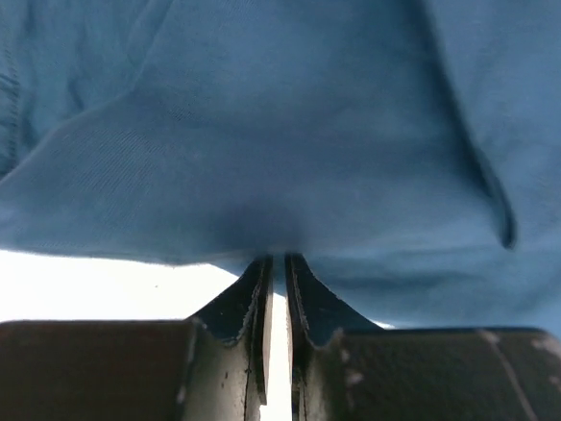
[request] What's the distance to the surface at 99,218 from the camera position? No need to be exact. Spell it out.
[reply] one hundred forty-two millimetres
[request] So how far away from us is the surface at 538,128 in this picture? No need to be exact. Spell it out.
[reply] one hundred twenty-nine millimetres
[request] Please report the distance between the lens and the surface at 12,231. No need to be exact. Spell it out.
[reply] one hundred forty-six millimetres
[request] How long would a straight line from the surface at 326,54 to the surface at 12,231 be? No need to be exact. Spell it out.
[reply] one hundred thirty-six millimetres
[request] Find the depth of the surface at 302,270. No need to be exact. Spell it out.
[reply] one hundred eighteen millimetres
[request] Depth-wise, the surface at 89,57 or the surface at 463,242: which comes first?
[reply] the surface at 89,57
